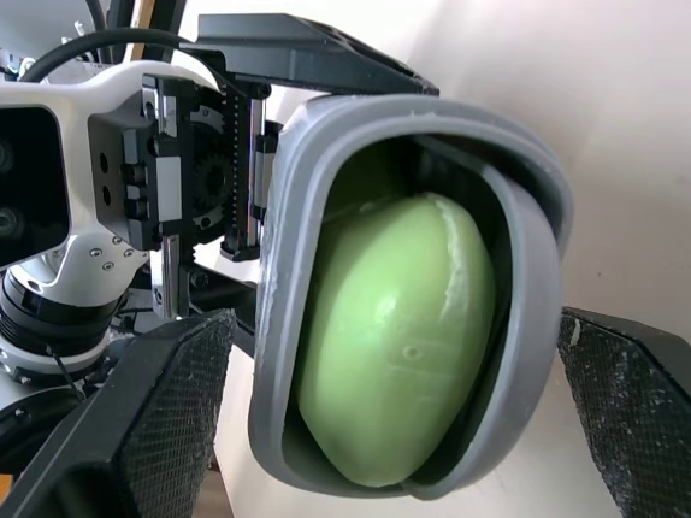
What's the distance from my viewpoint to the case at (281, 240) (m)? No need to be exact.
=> 0.07
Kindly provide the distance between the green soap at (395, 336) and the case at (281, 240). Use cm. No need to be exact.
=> 2
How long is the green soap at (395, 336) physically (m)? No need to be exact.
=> 0.05
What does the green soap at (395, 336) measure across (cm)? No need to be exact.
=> 3
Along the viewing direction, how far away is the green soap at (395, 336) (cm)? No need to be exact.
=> 6
